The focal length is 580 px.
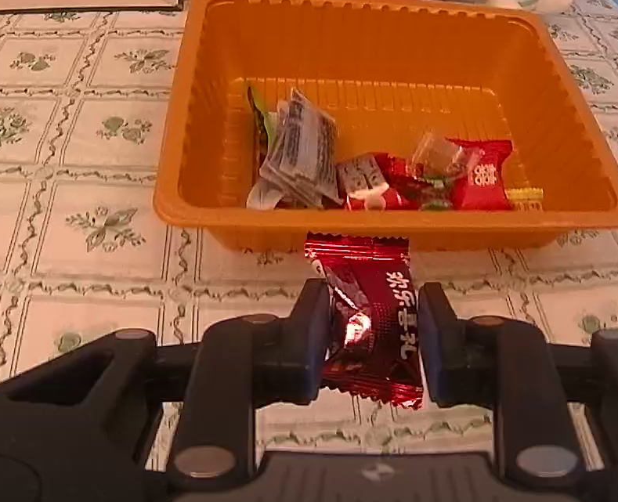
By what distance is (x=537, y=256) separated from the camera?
36.2cm

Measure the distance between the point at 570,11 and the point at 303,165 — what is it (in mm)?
448

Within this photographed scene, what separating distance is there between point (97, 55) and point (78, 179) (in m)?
0.144

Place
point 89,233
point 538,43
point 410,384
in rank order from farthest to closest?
point 538,43 > point 89,233 > point 410,384

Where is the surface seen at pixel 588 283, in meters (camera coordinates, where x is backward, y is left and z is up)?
(-0.350, -0.180, -0.026)

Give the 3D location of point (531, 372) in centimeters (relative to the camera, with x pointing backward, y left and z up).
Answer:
(-8.4, -3.3, -1.9)

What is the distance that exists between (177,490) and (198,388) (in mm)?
20

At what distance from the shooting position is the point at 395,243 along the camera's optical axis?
0.522 ft

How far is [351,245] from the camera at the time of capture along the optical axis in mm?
161

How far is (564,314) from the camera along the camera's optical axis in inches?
13.20

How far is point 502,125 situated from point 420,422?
25.2 cm

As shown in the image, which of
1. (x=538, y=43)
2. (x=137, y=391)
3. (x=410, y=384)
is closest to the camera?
(x=137, y=391)

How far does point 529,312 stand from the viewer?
336mm

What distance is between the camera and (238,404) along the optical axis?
79mm

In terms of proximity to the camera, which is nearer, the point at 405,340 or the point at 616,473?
the point at 616,473

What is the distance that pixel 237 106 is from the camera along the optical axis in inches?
16.54

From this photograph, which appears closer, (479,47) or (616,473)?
(616,473)

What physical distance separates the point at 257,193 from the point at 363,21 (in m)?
0.171

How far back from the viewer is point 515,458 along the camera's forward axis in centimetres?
6.4

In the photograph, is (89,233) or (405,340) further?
(89,233)

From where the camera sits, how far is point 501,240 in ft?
1.131

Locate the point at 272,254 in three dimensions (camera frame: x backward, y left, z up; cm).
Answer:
(-35.1, 2.2, -0.2)

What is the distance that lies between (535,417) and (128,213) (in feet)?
1.066
